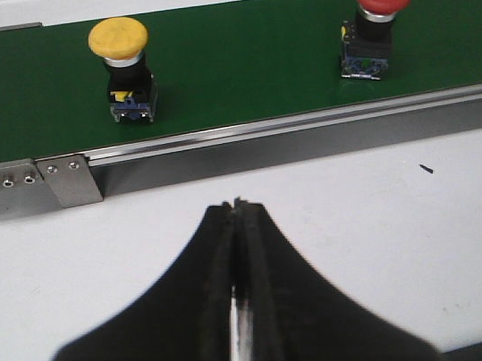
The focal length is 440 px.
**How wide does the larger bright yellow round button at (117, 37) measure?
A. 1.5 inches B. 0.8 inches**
A

